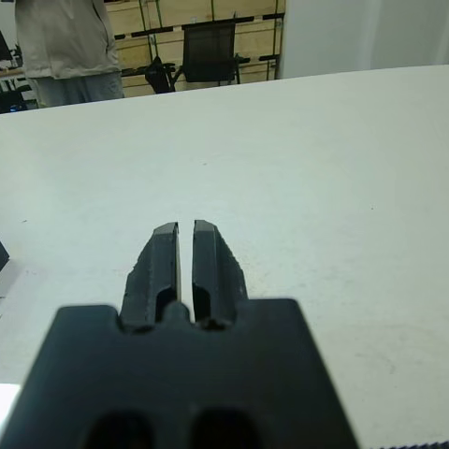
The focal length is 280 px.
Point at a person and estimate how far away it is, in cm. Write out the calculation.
Pixel: (58, 42)
Opposite edges: (22, 55), (114, 43)
Span in the image = sqrt((114 - 22)^2 + (55 - 43)^2) = 93 px
Real span ≈ 39.0 cm
Distance = focal length * real span / span in the image = 280 * 39.0 / 93 = 117.4 cm
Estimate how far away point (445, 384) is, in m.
0.083
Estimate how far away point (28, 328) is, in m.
0.120
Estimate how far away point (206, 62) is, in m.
2.173
